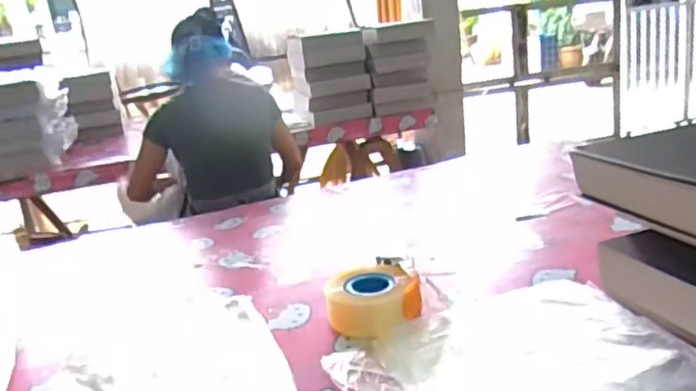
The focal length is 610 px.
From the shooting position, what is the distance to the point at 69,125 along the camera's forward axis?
2346 millimetres

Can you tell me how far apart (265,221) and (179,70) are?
0.724 meters

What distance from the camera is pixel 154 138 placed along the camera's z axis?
6.001ft

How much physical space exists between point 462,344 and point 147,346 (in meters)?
0.403

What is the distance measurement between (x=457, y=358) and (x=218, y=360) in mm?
291

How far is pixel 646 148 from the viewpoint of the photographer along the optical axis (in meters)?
1.497

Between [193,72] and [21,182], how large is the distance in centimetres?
83.3

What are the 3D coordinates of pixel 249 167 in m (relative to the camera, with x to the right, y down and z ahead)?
(-0.309, -0.089, 1.908)

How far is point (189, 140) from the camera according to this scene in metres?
1.843

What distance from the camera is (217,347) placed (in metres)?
0.773

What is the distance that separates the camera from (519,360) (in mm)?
712

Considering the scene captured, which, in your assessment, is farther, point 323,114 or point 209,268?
point 323,114

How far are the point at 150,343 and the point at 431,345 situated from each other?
0.363 metres

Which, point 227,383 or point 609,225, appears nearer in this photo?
point 227,383

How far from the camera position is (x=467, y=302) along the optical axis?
871 millimetres

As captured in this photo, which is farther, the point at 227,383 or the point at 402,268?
the point at 402,268

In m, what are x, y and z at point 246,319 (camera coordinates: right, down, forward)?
(-0.140, 0.171, 0.839)

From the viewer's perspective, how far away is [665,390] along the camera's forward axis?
2.076 feet

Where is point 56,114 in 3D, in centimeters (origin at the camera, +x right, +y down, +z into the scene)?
(-106.4, -29.7, 221.8)

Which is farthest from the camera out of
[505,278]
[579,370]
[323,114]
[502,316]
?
[323,114]

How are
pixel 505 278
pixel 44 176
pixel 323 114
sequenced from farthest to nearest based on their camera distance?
pixel 323 114, pixel 44 176, pixel 505 278

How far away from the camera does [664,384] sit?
0.643 metres

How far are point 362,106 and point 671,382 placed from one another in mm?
1933
